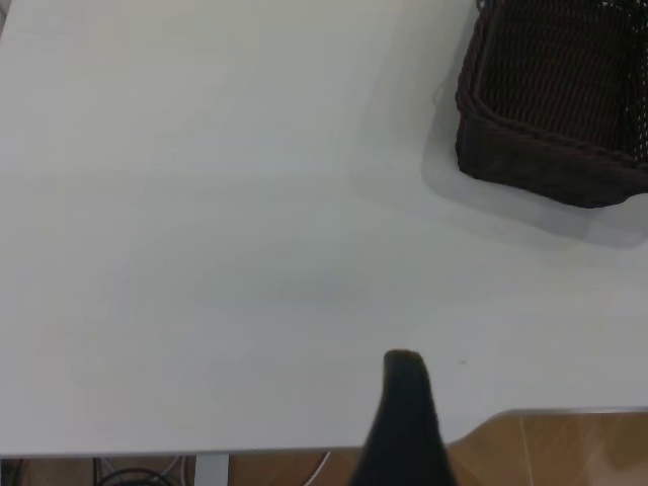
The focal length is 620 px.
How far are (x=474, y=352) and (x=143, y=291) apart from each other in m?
0.27

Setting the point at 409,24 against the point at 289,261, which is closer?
the point at 289,261

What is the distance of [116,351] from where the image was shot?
1.562 ft

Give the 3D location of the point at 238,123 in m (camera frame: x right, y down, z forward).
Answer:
(-0.085, -0.118, 0.575)

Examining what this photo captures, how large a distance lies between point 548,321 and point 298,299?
201 millimetres

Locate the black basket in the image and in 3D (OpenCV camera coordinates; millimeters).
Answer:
(552, 112), at (199, -124, 563)

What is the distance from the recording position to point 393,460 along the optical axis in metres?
0.09

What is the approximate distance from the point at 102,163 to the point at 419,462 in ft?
1.71

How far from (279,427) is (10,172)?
32.3 centimetres

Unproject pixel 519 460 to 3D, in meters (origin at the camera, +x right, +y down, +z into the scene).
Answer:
(0.395, 0.439, 1.308)

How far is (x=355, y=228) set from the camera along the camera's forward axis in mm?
530

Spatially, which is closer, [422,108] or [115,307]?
[115,307]

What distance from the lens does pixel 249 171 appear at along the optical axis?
21.72 inches

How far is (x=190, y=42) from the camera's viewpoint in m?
0.61

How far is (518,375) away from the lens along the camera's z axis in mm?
479

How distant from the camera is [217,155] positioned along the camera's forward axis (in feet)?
1.83

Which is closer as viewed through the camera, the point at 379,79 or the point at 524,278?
the point at 524,278

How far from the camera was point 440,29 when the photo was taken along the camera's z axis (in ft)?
2.08
